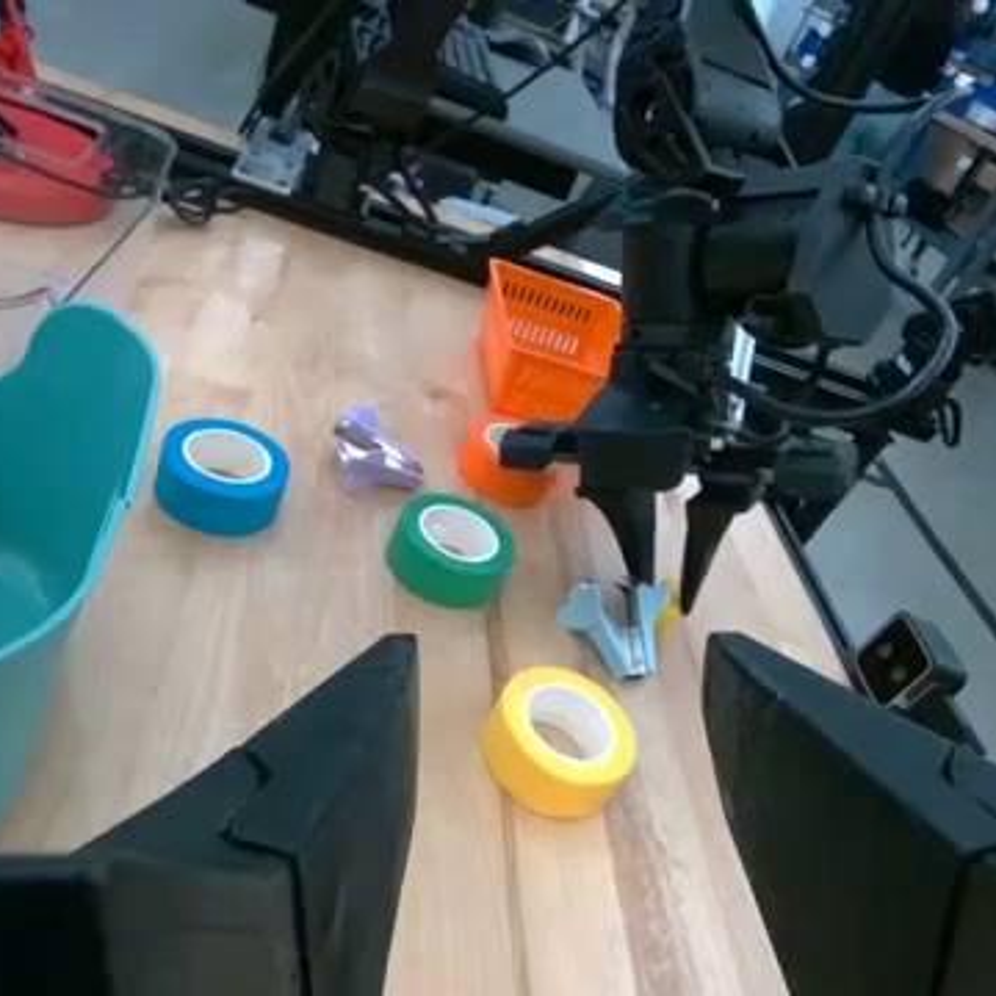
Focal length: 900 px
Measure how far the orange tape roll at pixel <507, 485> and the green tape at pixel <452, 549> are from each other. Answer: 3.9 inches.
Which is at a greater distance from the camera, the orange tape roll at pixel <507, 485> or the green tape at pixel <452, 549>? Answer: The orange tape roll.
